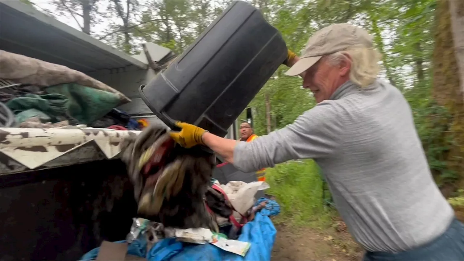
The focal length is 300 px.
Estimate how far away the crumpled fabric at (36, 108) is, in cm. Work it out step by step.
Edges: (5, 104), (66, 105)
Physical size ≈ 33.6 cm
Size in the image = √((66 − 5)² + (105 − 104)²) = 61 px
Depth = focal length × physical size / size in the image = 300 × 33.6 / 61 = 165.2 cm
